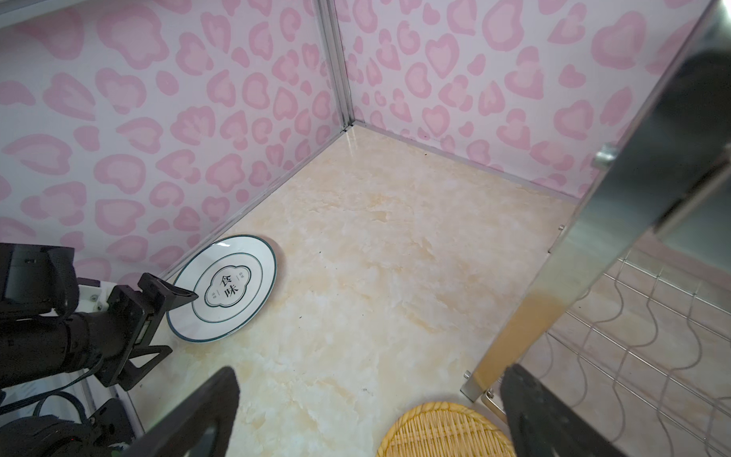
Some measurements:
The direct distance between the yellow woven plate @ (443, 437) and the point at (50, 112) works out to 687 millimeters.
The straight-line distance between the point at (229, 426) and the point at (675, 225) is 158 millimeters.
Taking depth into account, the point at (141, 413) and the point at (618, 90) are 840 millimeters apart.
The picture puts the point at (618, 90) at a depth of 395 millimeters.
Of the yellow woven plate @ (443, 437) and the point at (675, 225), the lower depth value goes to the point at (675, 225).
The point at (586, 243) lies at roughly 110 millimeters from the camera.
